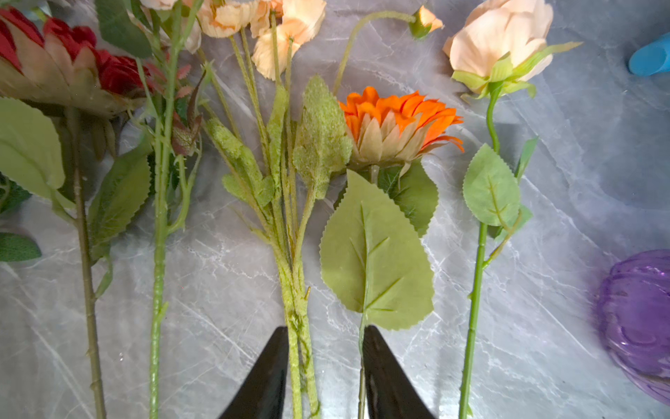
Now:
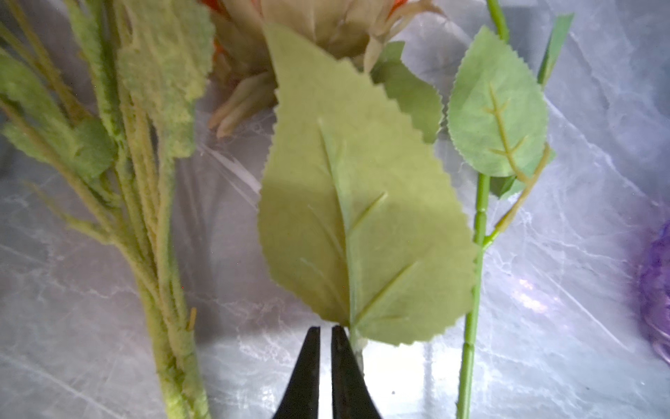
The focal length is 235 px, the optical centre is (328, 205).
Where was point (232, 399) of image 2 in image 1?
[320, 355]
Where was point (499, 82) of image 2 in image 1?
[493, 172]
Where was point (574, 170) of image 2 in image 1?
[547, 225]
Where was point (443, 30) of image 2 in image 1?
[461, 133]
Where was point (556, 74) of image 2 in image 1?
[532, 165]
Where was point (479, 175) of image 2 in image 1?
[481, 223]
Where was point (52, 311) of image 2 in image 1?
[219, 283]
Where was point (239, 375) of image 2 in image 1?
[326, 339]
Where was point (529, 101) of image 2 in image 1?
[510, 184]
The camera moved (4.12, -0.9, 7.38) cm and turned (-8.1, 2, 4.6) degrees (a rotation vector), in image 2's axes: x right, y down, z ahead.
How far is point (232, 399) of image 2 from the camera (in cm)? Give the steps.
Match in image 1: (320, 355)
Lens distortion: small, but non-square pixels can throw off triangulation
Depth ≈ 11.3 cm
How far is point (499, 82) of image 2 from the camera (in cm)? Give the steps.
Match in image 1: (493, 172)
Lens distortion: small, but non-square pixels can throw off triangulation
Depth ≈ 9.4 cm
